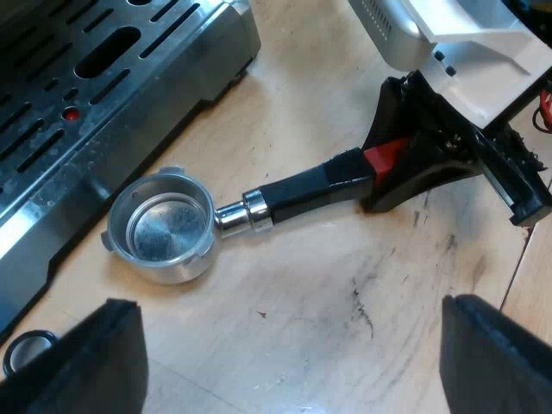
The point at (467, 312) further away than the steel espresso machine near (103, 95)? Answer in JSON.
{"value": false}
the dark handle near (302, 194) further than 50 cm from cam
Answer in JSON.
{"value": false}
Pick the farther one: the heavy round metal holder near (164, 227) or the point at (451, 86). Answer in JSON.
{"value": "heavy round metal holder near (164, 227)"}
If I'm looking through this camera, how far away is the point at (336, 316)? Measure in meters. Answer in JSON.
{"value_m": 0.319}
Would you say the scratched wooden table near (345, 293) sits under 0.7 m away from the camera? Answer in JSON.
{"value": true}
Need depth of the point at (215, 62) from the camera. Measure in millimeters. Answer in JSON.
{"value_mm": 372}
